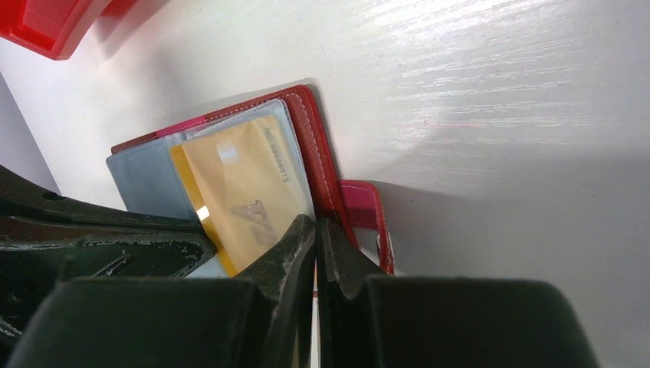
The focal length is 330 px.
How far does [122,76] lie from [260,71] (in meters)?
0.151

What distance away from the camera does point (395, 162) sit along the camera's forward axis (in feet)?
0.395

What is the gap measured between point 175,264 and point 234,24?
117mm

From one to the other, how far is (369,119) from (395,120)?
10mm

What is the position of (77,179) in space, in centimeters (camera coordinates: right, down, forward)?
(-33.1, -0.4, 44.3)

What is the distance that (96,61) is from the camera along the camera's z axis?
0.257 metres

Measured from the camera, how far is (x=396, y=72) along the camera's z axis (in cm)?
10.8

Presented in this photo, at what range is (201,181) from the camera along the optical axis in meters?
0.167

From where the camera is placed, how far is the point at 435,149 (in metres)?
0.109

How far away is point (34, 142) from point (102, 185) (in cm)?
29.4

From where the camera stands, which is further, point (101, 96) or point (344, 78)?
point (101, 96)

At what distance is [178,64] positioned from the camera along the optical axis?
186 mm

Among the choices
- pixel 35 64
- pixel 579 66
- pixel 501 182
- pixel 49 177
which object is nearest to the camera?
pixel 579 66

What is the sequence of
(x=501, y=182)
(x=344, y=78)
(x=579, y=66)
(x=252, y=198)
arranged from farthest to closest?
(x=252, y=198) → (x=344, y=78) → (x=501, y=182) → (x=579, y=66)

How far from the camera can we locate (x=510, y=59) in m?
0.086

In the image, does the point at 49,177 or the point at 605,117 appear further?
the point at 49,177

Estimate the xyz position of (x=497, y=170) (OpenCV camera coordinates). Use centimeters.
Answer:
(5.3, -0.4, 9.9)

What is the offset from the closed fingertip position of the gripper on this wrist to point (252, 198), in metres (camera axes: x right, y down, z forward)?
(-0.031, -0.011, 0.008)

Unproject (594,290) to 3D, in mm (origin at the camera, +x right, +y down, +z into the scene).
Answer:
(78, 31, 94)

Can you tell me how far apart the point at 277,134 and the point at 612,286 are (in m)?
0.122

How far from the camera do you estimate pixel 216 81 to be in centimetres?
17.0

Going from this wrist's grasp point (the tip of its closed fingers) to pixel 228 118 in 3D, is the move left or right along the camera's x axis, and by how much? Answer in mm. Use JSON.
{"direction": "left", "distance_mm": 42}

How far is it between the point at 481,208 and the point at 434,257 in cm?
2.9

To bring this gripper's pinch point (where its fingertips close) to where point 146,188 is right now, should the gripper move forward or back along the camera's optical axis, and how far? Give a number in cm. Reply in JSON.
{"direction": "forward", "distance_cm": 4.9}

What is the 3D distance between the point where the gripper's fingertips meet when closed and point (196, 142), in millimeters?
72

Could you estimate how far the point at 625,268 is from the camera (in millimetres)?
87
